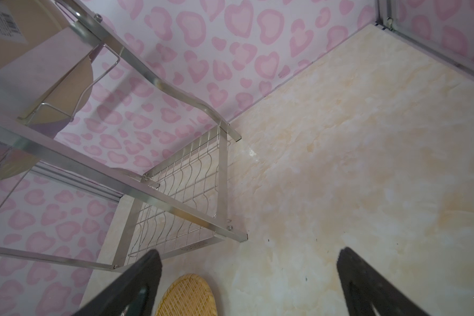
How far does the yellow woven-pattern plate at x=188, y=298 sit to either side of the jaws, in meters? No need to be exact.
0.12 meters left or so.
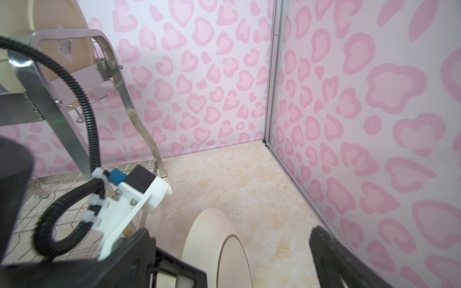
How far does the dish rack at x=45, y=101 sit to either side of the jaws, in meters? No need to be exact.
0.19 meters left or so.
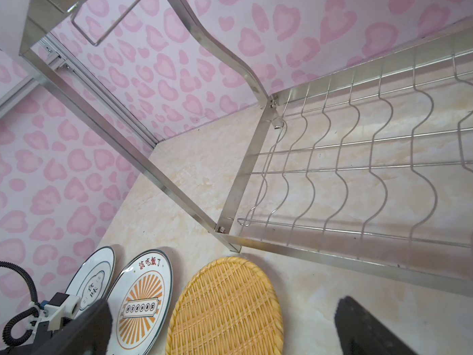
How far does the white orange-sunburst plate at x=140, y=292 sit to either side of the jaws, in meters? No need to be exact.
0.16 meters left or so.
